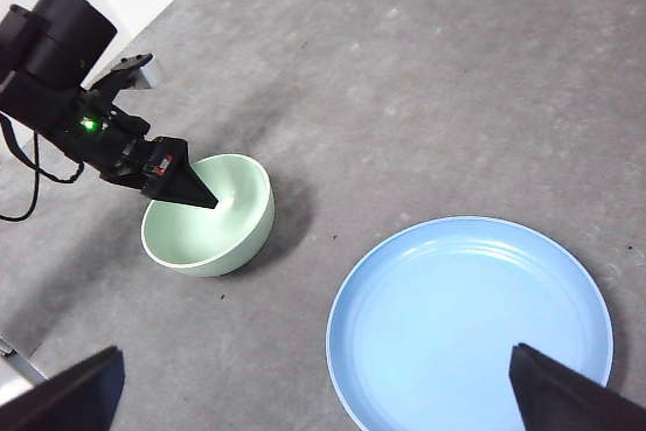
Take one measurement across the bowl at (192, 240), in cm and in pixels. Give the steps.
Actual span ≈ 13.2 cm
Edges: (163, 265), (264, 170)
Span in pixels = √((264 − 163)² + (265 − 170)²) = 139 px
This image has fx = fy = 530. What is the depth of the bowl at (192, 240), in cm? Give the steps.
Depth = focal length × actual span ÷ span in pixels = 530 × 13.2 ÷ 139 = 50.3 cm
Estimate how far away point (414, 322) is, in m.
0.42
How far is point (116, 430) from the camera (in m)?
0.46
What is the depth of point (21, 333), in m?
0.56
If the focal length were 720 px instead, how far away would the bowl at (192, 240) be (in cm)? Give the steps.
Depth = focal length × actual span ÷ span in pixels = 720 × 13.2 ÷ 139 = 68.4 cm
